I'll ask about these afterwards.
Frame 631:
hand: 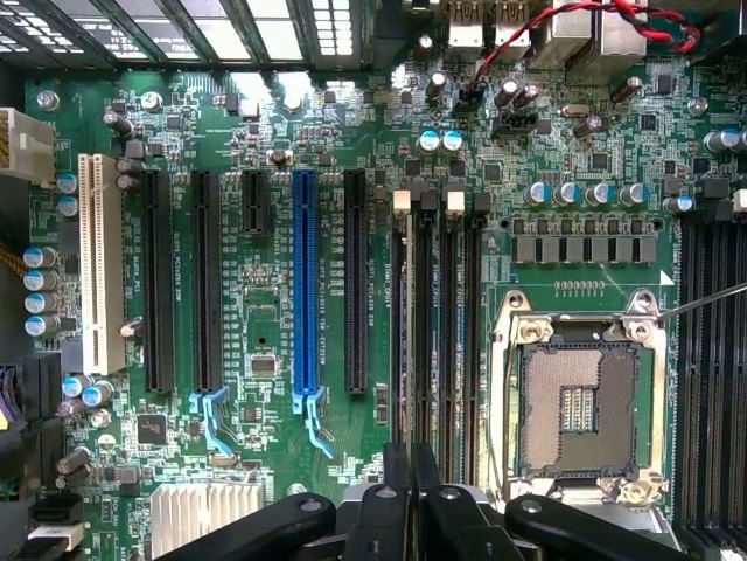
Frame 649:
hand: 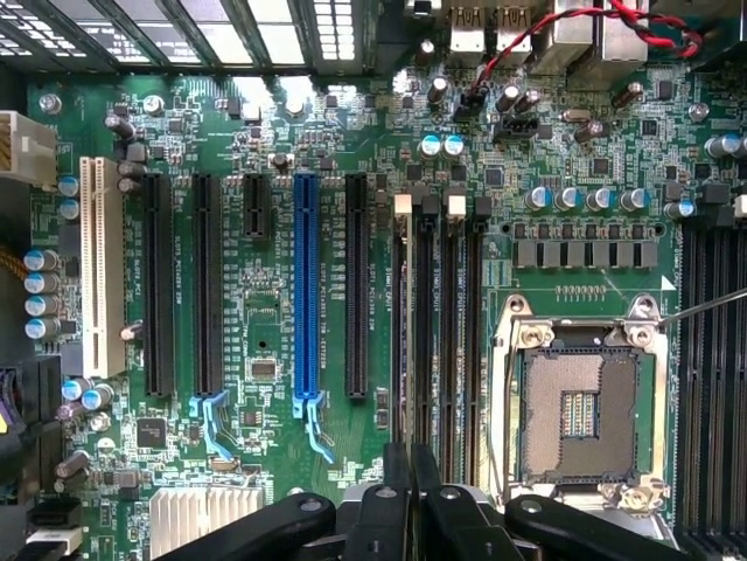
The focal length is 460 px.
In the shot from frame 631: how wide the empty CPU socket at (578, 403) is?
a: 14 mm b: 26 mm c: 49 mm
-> c
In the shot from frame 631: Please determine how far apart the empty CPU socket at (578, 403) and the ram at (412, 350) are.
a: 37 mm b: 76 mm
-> b
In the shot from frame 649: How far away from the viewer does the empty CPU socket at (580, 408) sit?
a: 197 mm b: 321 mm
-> a
